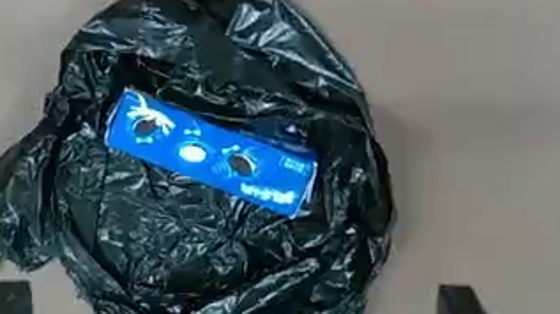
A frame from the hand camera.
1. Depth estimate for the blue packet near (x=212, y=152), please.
Depth: 58.0 centimeters.
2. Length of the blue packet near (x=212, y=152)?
I make the blue packet near (x=212, y=152) about 17.9 centimeters.
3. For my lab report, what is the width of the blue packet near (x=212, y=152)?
Looks like 5.0 centimeters.
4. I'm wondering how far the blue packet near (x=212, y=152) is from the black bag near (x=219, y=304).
Estimated: 17.0 centimeters.
